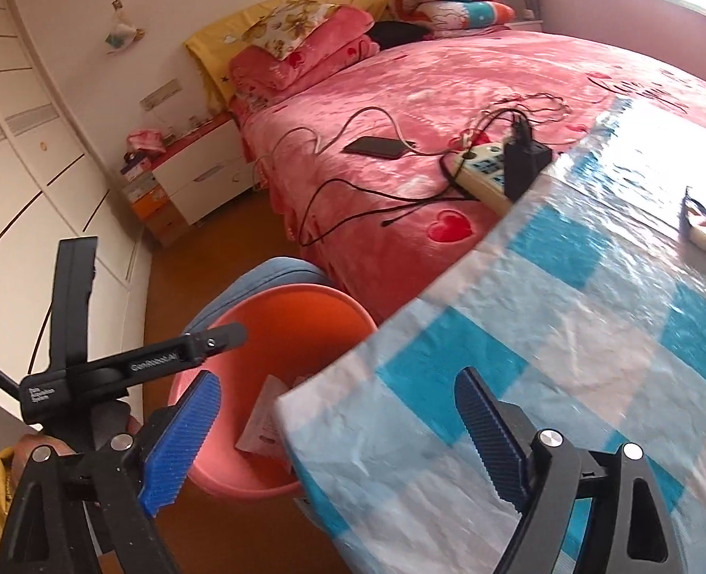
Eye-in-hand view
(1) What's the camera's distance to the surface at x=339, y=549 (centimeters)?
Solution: about 10.7 centimetres
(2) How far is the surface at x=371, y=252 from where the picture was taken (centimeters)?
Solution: about 40.7 centimetres
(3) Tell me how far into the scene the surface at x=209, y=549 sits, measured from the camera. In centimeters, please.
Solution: about 61.2 centimetres
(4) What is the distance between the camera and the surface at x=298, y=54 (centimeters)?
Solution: about 115.6 centimetres
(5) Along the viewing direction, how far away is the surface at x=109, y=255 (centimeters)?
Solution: about 126.3 centimetres
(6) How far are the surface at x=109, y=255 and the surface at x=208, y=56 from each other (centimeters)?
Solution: about 121.4 centimetres
